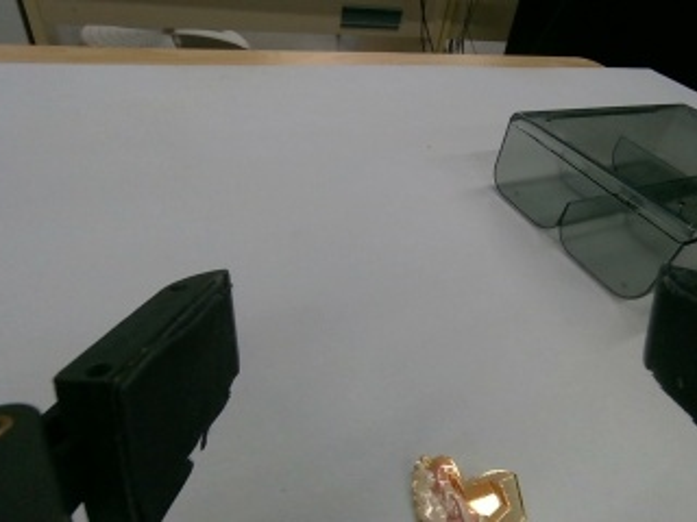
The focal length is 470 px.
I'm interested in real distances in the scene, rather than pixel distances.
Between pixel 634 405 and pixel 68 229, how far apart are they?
0.830ft

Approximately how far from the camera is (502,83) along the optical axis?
462 millimetres

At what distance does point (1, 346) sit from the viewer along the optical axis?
171 millimetres

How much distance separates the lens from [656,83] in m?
0.559

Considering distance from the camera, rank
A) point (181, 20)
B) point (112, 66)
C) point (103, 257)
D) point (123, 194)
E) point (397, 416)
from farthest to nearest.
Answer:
point (181, 20) → point (112, 66) → point (123, 194) → point (103, 257) → point (397, 416)

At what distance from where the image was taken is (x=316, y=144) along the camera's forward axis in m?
0.310

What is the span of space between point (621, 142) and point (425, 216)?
6.74 inches

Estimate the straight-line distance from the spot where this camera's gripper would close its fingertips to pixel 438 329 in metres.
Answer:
0.093

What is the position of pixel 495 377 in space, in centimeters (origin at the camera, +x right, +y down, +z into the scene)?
(5.9, 4.7, 18.4)

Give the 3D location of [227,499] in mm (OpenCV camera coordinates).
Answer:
(-35, 69, 140)

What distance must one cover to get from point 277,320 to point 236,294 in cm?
2.2

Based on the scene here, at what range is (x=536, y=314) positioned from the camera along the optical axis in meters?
0.216

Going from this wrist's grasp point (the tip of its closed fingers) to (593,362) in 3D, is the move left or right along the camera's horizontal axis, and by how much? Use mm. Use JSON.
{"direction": "right", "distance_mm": 86}

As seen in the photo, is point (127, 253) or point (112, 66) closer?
point (127, 253)

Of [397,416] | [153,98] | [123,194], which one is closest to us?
[397,416]

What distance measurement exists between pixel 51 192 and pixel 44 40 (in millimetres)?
1232

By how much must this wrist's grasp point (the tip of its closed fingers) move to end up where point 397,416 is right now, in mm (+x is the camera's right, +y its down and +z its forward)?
(-3, 48, 55)

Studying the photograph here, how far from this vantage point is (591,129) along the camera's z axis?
0.987 feet

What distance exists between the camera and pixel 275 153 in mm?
295

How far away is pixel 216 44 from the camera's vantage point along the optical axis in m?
1.873

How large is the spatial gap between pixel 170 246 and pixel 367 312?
0.093 meters

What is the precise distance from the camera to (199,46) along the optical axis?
1857mm

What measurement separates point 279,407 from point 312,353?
0.085 ft

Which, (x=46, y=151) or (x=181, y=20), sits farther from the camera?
(x=181, y=20)

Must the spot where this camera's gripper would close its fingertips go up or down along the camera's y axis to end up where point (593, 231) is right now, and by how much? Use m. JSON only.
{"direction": "up", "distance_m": 0.023}

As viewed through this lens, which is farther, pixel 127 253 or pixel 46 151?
pixel 46 151

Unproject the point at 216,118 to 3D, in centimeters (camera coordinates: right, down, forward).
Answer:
(-8.5, -9.3, 31.8)
